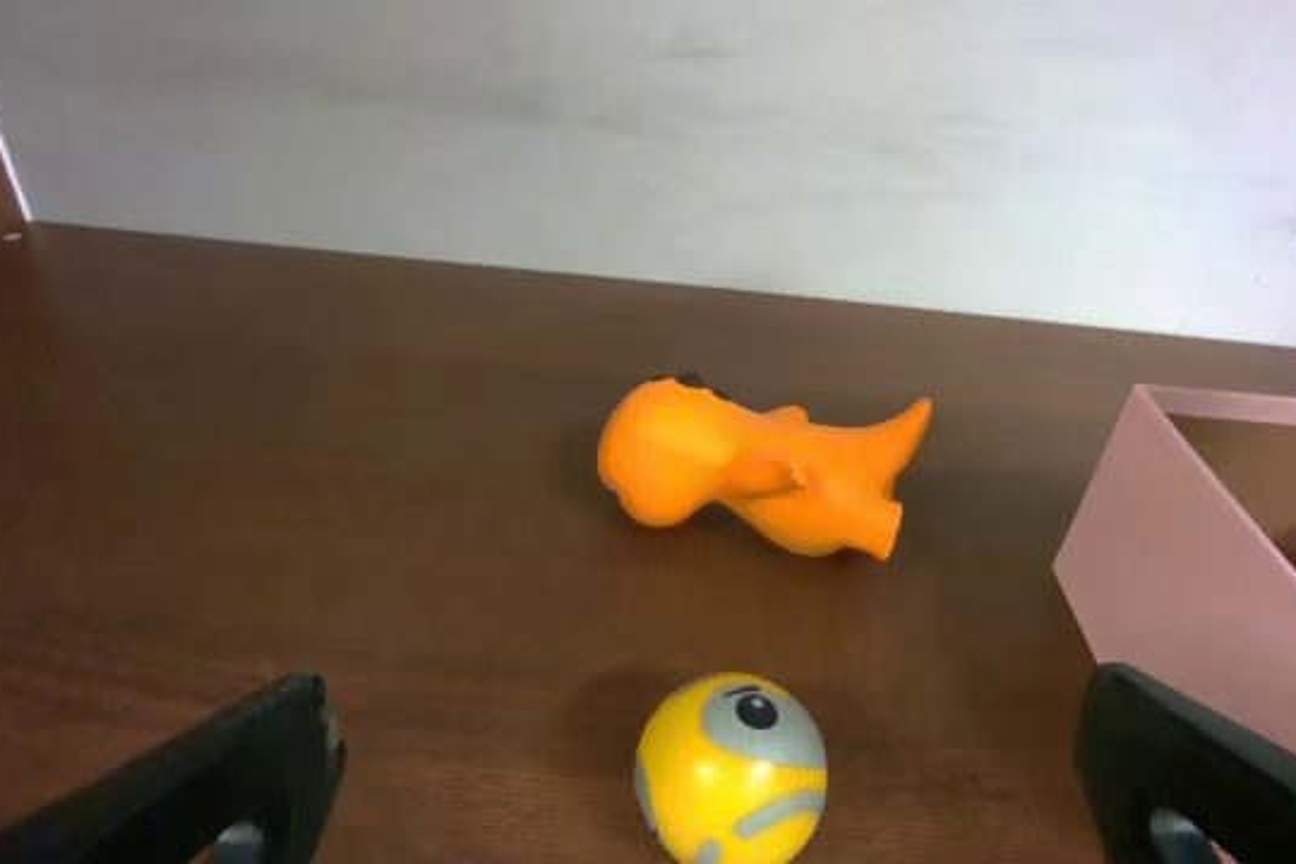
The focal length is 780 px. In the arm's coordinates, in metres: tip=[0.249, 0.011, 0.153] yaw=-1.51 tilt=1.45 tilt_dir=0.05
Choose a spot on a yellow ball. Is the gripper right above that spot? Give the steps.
Yellow ball: at (730, 745)
Going straight down, the gripper lands: below the image
Gap right in the image ≈ 0.016 m
Gap up in the image ≈ 0.074 m
Image right, in the arm's axes = (cos(yaw), sin(yaw)) = (cos(-1.51), sin(-1.51)) = (0.061, -0.998)
Image up, in the arm's axes = (-sin(yaw), cos(yaw)) = (0.998, 0.061)
Move = gap right × image right + gap up × image up = 0.016 × (0.061, -0.998) + 0.074 × (0.998, 0.061) = (0.075, -0.011) m
New position = tip + move = (0.249, 0.011) + (0.075, -0.011) = (0.324, 0.000) m
Length of the move = √(0.075² + (-0.011)²) = 0.076 m
Lined up (within 0.02 m)? 0.076 ≥ 0.02, so no
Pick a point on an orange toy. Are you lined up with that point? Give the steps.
Orange toy: at (800, 476)
Going straight down, the gripper lands: below the image
Gap right in the image ≈ 0.045 m
Gap up in the image ≈ 0.198 m
Image right, in the arm's axes = (cos(yaw), sin(yaw)) = (cos(-1.51), sin(-1.51)) = (0.061, -0.998)
Image up, in the arm's axes = (-sin(yaw), cos(yaw)) = (0.998, 0.061)
Move = gap right × image right + gap up × image up = 0.045 × (0.061, -0.998) + 0.198 × (0.998, 0.061) = (0.200, -0.033) m
New position = tip + move = (0.249, 0.011) + (0.200, -0.033) = (0.449, -0.022) m
Length of the move = √(0.200² + (-0.033)²) = 0.203 m
Lined up (within 0.02 m)? 0.203 ≥ 0.02, so no
